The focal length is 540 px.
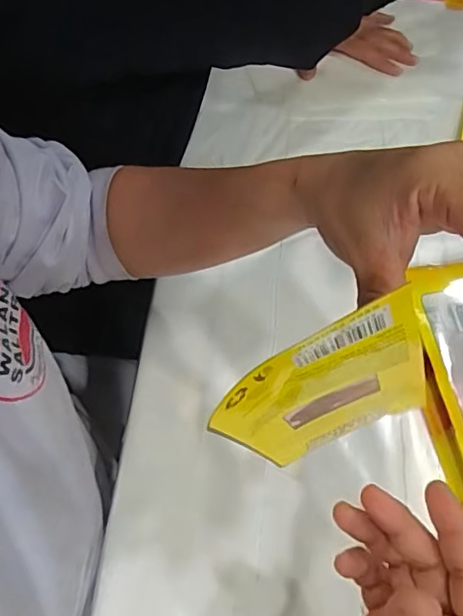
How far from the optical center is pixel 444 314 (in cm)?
42.5

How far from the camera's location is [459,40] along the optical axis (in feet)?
2.002

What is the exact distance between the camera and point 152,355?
0.426m

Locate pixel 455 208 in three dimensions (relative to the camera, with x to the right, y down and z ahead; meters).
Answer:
(0.081, -0.037, 0.194)

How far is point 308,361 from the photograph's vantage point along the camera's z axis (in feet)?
0.656

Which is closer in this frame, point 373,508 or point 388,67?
point 373,508

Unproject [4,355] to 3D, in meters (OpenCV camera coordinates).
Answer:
(-0.113, 0.021, 0.277)

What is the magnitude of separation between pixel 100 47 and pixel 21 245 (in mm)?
164

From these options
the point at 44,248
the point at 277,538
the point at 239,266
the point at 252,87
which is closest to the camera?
the point at 44,248

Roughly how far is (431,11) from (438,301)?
0.425 metres

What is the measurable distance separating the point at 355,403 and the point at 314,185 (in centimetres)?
10.2

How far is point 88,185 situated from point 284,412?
198 millimetres

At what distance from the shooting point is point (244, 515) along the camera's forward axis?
0.387 metres

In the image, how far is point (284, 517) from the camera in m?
0.389

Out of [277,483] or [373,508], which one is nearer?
[373,508]

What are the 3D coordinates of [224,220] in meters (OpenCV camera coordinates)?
(-0.004, -0.051, 0.299)

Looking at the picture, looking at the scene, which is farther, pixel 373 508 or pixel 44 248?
pixel 44 248

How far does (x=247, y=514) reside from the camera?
1.271 ft

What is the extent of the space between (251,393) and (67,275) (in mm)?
191

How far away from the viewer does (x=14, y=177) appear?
297 mm

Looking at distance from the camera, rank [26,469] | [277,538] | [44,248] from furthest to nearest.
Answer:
[277,538], [44,248], [26,469]

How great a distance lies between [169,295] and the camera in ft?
1.437
